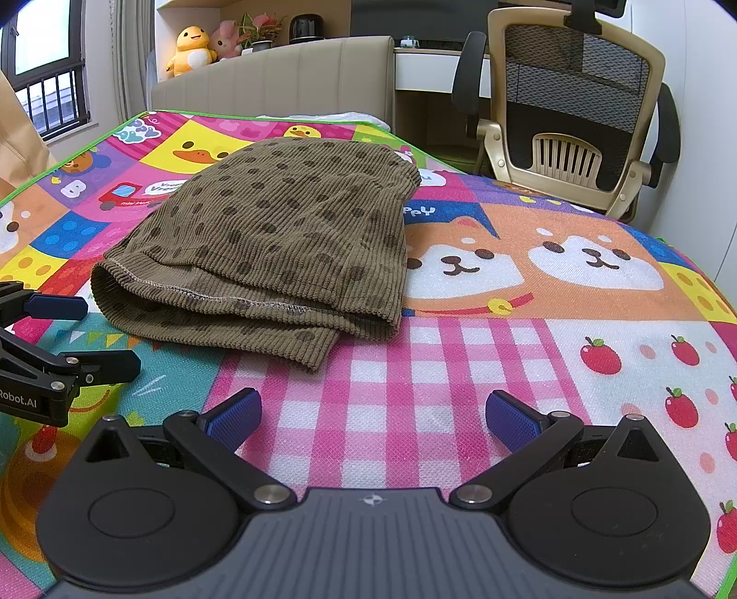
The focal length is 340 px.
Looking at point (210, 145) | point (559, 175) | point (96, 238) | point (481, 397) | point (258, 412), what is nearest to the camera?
point (258, 412)

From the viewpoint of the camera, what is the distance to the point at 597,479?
0.054 meters

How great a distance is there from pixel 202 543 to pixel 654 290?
1.106 feet

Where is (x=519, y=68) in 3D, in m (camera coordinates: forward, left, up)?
(0.625, -0.348, 0.606)

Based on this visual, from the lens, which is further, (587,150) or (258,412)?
(587,150)

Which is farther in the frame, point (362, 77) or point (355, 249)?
point (362, 77)

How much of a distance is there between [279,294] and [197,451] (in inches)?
5.24

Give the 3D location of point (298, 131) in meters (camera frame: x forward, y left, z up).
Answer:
(0.741, 0.188, 0.456)

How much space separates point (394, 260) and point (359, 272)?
0.110ft

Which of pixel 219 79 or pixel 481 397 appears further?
pixel 219 79

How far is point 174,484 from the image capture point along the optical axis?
0.054 meters

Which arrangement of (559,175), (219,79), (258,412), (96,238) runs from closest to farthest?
(258,412), (96,238), (559,175), (219,79)

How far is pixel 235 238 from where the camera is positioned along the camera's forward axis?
0.201m

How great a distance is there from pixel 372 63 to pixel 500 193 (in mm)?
965

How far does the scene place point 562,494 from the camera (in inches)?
2.05

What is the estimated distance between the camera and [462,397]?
15.9cm

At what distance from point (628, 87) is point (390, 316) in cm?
86.8

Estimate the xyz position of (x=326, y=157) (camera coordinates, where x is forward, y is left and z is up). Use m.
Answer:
(0.273, 0.043, 0.139)

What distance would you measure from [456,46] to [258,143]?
136.6cm

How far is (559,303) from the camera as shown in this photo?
0.709ft

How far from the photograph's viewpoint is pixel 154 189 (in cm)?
45.7

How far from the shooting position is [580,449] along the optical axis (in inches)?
3.10

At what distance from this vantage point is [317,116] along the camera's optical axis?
42.17 inches
